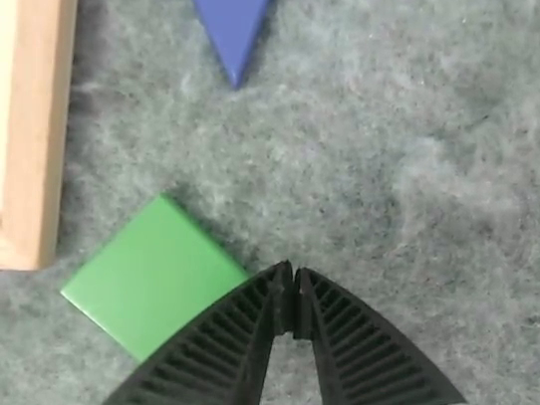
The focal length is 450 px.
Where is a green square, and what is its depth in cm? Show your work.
Pixel: (150, 287)
Edge pixels: (103, 330), (204, 234)
Size in pixels = √((204 − 103)² + (330 − 234)²) = 139 px
True size ≈ 3.4 cm
Distance = focal length × true size / size in pixels = 450 × 3.4 / 139 = 11.0 cm
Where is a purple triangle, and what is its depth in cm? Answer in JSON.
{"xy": [234, 9], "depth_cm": 11.6}
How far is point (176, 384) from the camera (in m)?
0.082
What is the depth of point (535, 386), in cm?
14.0
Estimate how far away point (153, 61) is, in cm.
12.2
